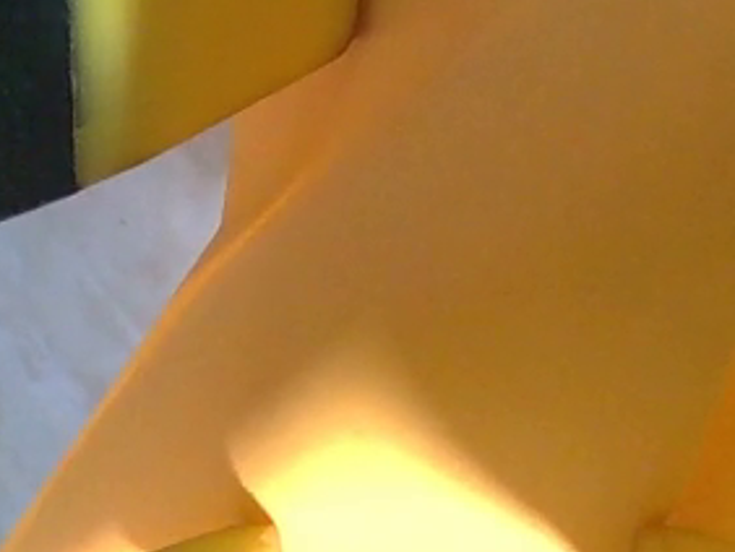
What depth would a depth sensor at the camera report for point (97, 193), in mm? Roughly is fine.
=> roughly 163 millimetres
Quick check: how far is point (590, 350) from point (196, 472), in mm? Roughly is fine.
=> roughly 47 millimetres
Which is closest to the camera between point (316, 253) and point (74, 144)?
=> point (74, 144)
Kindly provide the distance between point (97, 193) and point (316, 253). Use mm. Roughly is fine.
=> roughly 60 millimetres
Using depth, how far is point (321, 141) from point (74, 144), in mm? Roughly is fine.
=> roughly 37 millimetres
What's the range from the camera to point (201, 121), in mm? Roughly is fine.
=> roughly 103 millimetres
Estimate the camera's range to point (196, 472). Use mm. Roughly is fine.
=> roughly 120 millimetres
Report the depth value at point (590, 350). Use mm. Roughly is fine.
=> roughly 103 millimetres
